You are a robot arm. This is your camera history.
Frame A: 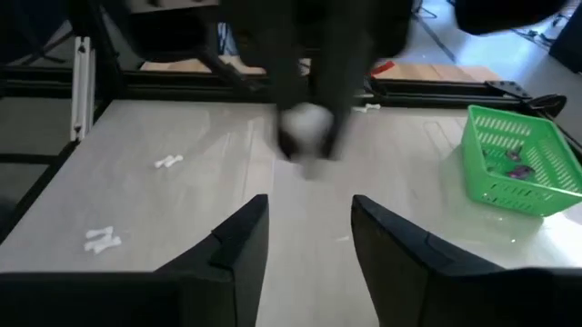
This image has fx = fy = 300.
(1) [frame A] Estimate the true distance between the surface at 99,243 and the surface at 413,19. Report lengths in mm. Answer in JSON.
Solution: {"value_mm": 339}
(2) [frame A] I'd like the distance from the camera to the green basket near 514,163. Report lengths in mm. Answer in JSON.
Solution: {"value_mm": 419}
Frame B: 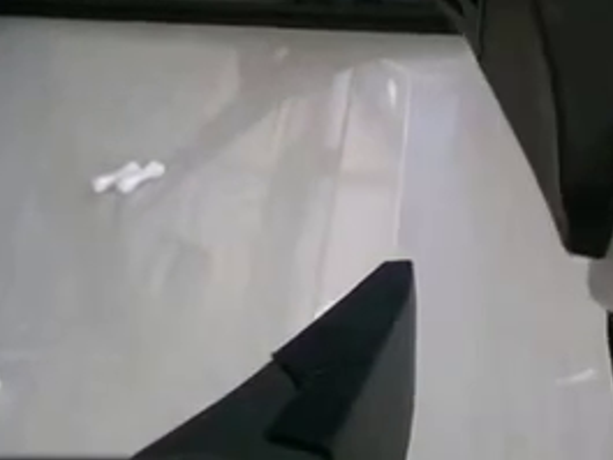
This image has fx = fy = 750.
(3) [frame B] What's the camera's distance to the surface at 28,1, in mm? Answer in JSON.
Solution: {"value_mm": 527}
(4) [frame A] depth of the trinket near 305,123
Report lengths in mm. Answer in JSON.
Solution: {"value_mm": 72}
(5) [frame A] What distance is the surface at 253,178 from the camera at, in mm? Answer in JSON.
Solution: {"value_mm": 381}
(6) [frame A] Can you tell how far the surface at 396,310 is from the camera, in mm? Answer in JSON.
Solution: {"value_mm": 74}
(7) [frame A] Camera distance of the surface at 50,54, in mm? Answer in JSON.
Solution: {"value_mm": 2363}
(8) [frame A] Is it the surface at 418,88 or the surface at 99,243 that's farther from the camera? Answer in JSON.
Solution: {"value": "surface at 418,88"}
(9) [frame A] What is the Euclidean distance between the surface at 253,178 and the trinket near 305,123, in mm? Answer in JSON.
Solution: {"value_mm": 315}
